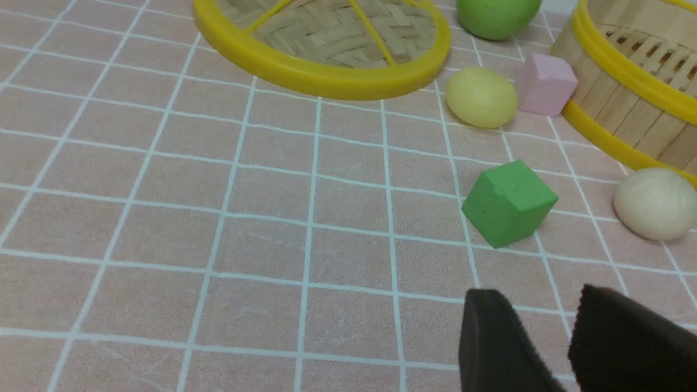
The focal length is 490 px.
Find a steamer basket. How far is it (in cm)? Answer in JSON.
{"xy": [635, 75], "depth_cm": 35.1}
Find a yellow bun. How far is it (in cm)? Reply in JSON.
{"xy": [480, 91], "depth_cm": 34.8}
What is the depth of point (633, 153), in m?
0.372
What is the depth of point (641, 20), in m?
0.493
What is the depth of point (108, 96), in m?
0.294
